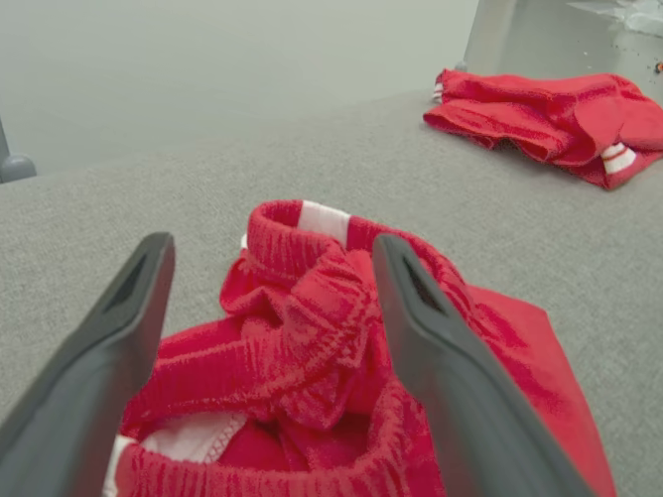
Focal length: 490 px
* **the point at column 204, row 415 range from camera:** 138 mm
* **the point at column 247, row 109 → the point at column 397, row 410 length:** 747 mm
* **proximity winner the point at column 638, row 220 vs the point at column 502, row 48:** The point at column 638, row 220
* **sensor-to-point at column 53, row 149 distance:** 606 mm
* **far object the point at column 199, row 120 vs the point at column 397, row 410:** The point at column 199, row 120
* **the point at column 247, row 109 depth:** 790 mm
